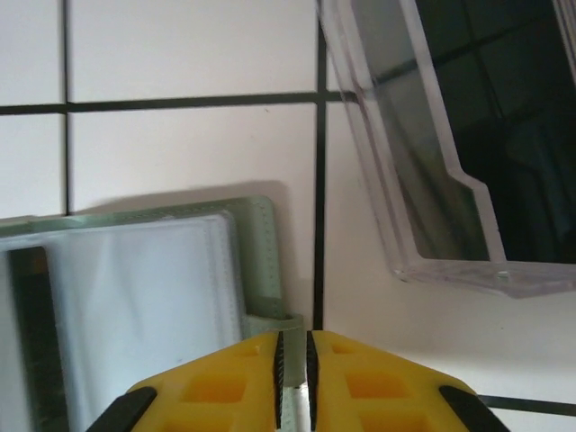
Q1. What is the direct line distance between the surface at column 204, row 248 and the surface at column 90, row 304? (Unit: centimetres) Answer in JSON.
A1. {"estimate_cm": 5}

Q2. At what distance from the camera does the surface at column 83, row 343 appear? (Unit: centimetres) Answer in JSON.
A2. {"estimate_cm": 13}

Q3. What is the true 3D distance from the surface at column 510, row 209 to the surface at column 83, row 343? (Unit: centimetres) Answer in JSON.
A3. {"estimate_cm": 16}

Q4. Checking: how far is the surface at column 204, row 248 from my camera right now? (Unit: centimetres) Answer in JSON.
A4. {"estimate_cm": 13}

